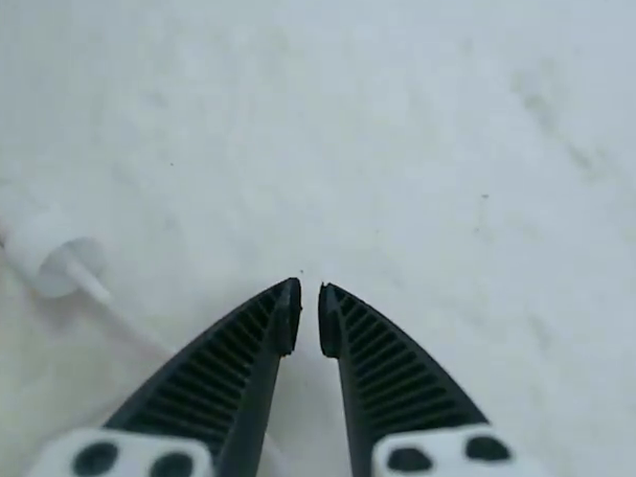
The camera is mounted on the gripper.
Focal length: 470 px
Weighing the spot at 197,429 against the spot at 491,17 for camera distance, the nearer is the spot at 197,429.
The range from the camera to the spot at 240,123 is 0.185 metres.
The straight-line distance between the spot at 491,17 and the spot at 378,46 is 0.045 metres.
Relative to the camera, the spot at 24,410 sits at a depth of 0.163 metres.
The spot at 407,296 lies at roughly 0.162 metres from the camera.
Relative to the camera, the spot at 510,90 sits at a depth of 0.175 metres.
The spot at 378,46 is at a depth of 0.185 metres.
